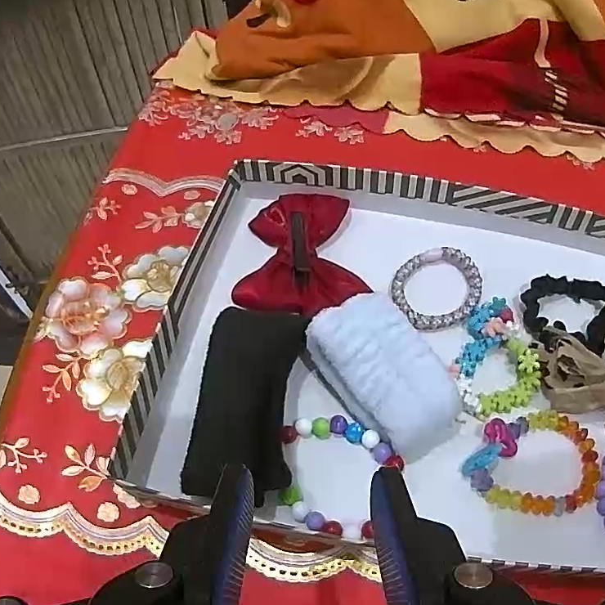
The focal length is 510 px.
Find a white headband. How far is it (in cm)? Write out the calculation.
Position in the image: (385, 376)
Opposite edges: (346, 408), (427, 337)
Span in pixels = sqrt((427 - 346)^2 + (408 - 337)^2) = 108 px
Actual span: about 5.4 cm
Depth = focal length * actual span / span in pixels = 510 * 5.4 / 108 = 25.5 cm
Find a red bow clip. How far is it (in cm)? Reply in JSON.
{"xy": [294, 254], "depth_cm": 29.6}
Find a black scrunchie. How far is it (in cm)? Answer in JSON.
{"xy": [569, 311], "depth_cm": 29.3}
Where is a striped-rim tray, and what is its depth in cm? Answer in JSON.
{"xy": [467, 194], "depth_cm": 30.7}
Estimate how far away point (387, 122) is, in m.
0.40
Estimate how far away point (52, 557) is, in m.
0.23
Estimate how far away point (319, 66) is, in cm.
41.6
